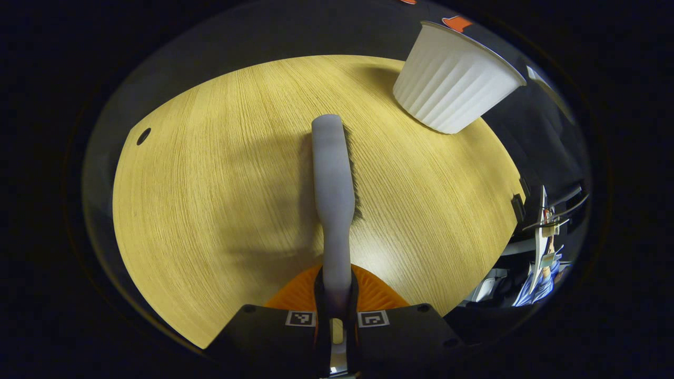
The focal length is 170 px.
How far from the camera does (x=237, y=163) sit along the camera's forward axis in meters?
0.160

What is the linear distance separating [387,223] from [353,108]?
0.588 feet

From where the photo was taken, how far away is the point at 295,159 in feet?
0.564

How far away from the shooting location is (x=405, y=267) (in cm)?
15.8

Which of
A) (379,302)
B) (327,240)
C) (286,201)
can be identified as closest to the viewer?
(379,302)

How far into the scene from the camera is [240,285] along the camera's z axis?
12.6 centimetres

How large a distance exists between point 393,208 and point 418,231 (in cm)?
4.5

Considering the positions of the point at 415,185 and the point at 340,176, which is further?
the point at 415,185

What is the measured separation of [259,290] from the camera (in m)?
0.128

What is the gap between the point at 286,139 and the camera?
17.7 cm

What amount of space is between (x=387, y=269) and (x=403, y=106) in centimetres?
26.8

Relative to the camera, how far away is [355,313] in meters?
0.064

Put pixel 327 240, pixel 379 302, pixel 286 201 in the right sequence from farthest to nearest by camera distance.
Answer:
pixel 286 201, pixel 327 240, pixel 379 302

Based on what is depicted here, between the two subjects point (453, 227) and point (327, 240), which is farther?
point (453, 227)

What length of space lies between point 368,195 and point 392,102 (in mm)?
188

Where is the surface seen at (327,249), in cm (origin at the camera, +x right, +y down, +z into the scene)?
(-0.6, 4.5, 10.9)

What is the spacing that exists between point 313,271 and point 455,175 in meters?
0.236

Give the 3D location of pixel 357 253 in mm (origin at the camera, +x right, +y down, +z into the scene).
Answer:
(21, 70, 155)

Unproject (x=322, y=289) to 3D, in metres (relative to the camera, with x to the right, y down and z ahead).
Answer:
(-0.009, 0.073, 0.094)

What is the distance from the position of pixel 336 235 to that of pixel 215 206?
13.2cm

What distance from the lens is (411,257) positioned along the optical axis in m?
0.161

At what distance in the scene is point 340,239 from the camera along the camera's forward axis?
0.112 m

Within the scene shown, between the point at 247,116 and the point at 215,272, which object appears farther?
the point at 247,116
